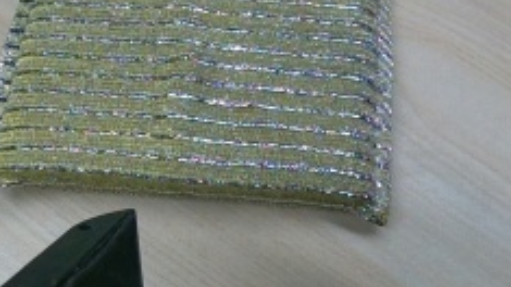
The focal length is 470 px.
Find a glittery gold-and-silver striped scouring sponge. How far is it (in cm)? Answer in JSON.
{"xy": [194, 83], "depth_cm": 15.6}
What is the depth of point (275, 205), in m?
0.15
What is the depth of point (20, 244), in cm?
15.0
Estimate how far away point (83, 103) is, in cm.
15.4
